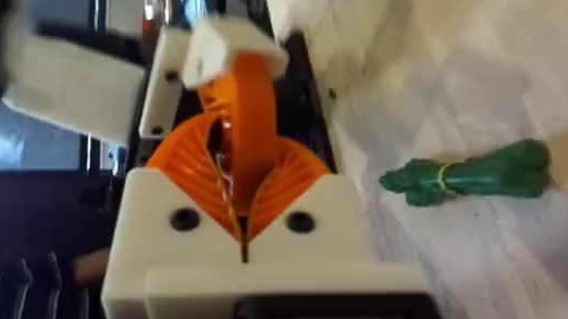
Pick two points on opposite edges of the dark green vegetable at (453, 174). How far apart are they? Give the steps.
True size ≈ 9.7 cm
Edge pixels: (379, 181), (549, 167)
Size in pixels = sqrt((549 - 379)^2 + (181 - 167)^2) = 171 px
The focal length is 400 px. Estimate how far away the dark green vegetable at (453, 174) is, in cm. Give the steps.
Depth = focal length * true size / size in pixels = 400 * 9.7 / 171 = 22.7 cm
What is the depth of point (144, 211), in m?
0.144
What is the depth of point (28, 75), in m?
0.259
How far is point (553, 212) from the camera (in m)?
0.198
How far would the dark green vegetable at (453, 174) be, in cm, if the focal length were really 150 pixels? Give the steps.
Depth = focal length * true size / size in pixels = 150 * 9.7 / 171 = 8.5 cm
